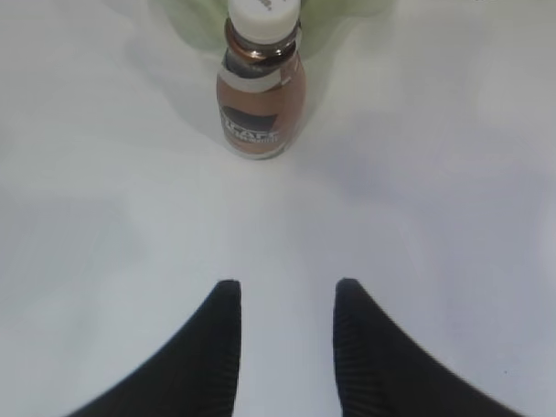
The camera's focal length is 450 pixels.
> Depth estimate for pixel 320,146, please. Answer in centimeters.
35.5cm
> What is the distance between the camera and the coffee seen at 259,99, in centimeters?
25.3cm
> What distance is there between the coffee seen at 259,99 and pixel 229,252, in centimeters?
12.9cm
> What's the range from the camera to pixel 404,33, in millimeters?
378mm
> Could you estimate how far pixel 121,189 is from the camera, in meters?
0.342m
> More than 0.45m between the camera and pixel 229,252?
no
